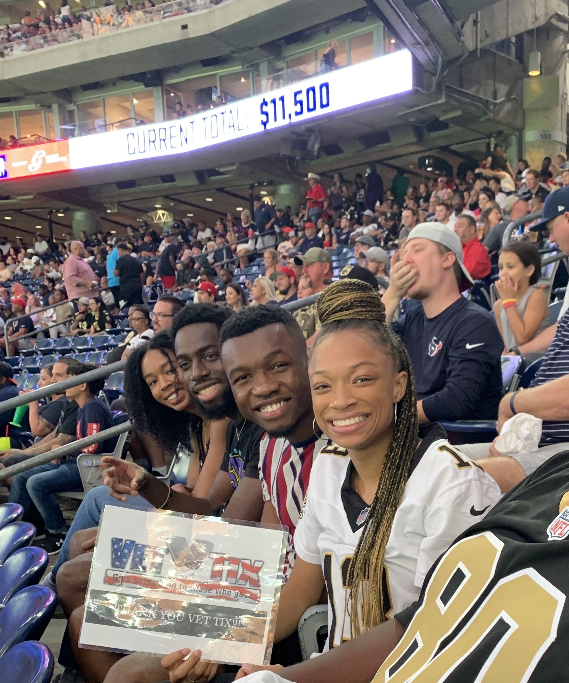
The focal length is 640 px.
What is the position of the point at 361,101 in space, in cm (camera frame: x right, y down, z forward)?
(152, -471, 1247)

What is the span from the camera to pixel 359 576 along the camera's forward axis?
1.31 m

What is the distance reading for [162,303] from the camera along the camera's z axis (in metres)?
4.75

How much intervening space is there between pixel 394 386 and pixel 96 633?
2.77 feet

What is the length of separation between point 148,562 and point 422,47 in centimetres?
1083

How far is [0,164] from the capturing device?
18.7 metres

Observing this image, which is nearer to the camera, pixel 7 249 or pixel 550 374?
pixel 550 374

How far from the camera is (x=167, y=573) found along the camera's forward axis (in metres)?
1.39

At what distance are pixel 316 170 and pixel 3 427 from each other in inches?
525

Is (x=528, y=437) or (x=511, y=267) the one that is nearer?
(x=528, y=437)

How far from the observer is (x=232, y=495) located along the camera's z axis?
7.01 ft

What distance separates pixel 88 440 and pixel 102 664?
188 centimetres

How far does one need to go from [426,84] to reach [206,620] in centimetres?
1230

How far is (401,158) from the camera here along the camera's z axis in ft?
53.8

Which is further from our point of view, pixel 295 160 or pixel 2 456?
pixel 295 160

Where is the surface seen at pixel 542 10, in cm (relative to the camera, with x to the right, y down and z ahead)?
(567, -727, 1395)

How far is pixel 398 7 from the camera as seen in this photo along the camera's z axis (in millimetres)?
8719

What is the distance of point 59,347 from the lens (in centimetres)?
919

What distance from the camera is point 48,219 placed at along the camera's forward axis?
74.4 ft

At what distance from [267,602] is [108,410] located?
3157mm

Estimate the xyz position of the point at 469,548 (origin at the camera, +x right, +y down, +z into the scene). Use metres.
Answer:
(0.29, 0.32, 0.99)

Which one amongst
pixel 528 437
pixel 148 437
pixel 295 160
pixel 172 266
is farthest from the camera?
pixel 295 160

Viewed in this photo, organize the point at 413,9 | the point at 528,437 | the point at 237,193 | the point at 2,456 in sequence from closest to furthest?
the point at 528,437
the point at 2,456
the point at 413,9
the point at 237,193
